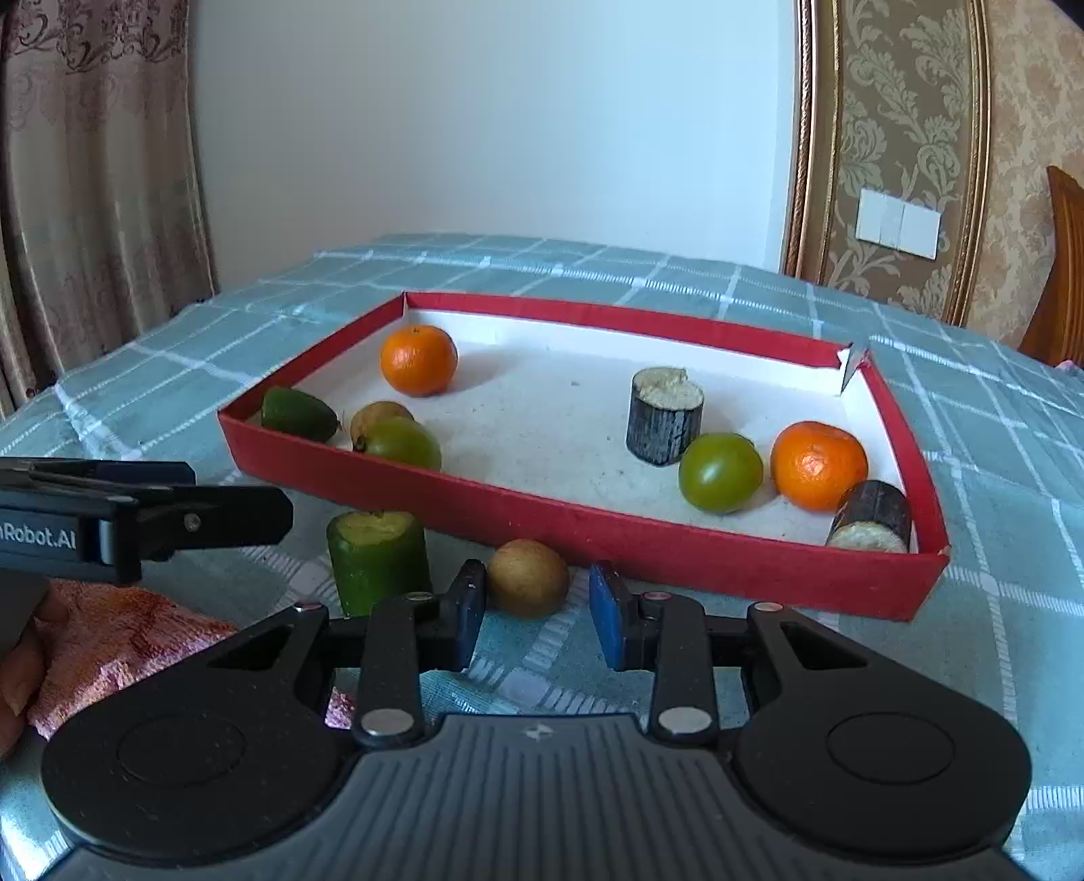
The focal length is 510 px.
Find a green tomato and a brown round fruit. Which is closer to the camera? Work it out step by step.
Green tomato: pixel (720, 473), depth ≈ 18.7 cm
Brown round fruit: pixel (529, 578), depth ≈ 15.0 cm
Compare the depths: 15.0 < 18.7
Answer: brown round fruit
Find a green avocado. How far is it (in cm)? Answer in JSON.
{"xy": [299, 415], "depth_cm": 22.5}
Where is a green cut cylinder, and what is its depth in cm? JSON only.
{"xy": [378, 561], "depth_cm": 12.7}
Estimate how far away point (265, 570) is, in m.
0.174
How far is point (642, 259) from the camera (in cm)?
57.5
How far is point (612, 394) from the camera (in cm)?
28.3
